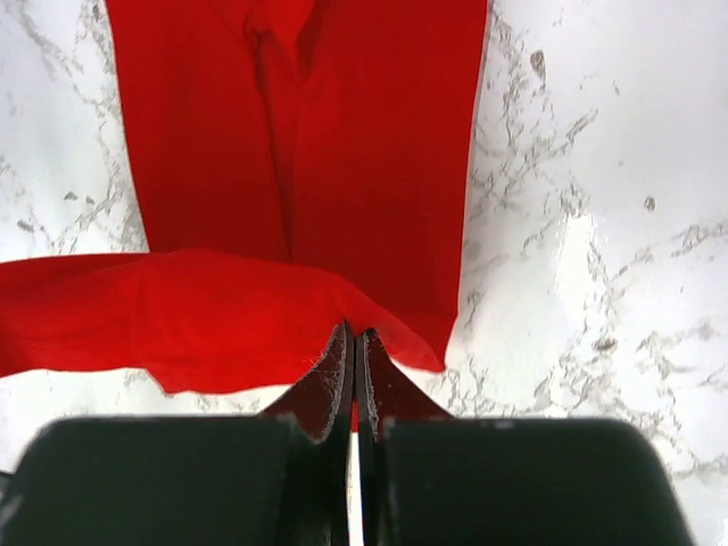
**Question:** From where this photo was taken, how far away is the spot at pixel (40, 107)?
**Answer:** Its depth is about 34.6 centimetres.

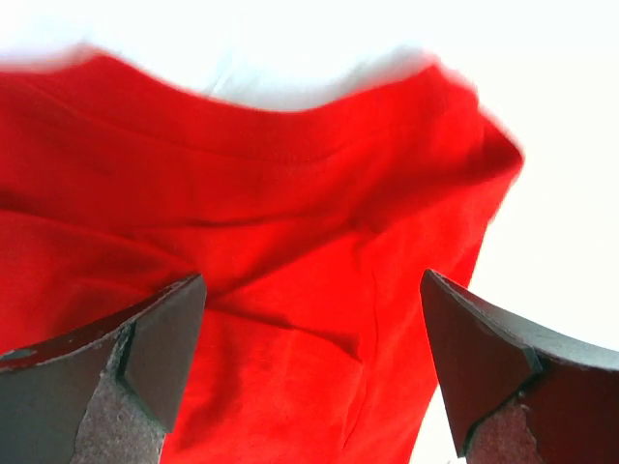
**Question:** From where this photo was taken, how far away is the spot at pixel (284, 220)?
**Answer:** Its depth is about 17.1 centimetres.

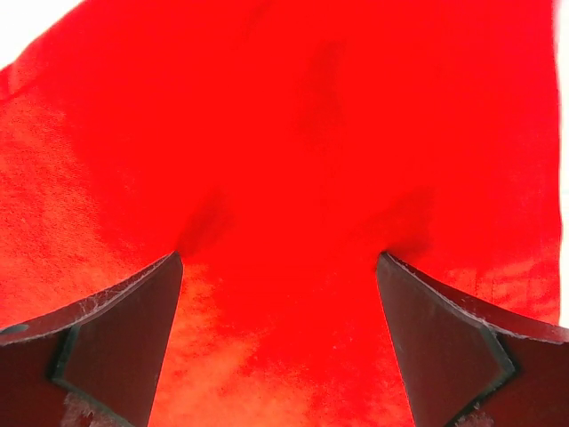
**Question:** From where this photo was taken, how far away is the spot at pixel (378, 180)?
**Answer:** Its depth is about 13.6 centimetres.

